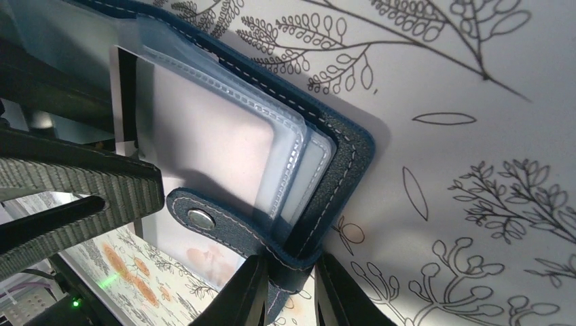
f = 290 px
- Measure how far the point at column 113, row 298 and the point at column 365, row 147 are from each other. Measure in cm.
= 38.0
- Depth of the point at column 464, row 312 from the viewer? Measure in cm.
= 7.3
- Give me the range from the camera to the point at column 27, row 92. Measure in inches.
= 3.4
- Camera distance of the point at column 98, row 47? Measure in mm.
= 87
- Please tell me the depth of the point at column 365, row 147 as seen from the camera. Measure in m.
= 0.067
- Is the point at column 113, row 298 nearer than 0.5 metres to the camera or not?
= yes
